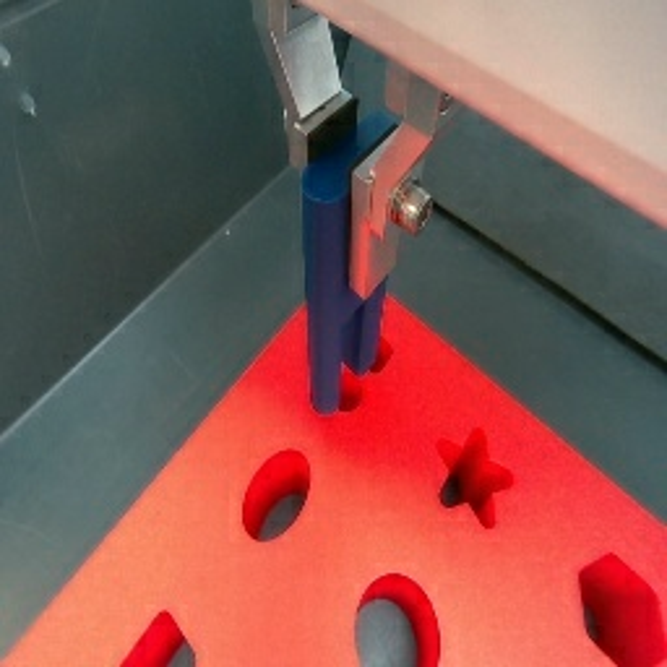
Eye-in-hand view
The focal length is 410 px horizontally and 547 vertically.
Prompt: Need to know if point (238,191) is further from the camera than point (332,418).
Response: Yes

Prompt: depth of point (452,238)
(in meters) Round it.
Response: The distance from the camera to point (452,238) is 0.33 m.

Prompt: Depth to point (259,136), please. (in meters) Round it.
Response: From the lens, point (259,136) is about 0.34 m away.

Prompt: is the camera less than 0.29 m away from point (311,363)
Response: Yes

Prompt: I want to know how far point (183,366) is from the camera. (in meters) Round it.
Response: Point (183,366) is at a depth of 0.28 m.

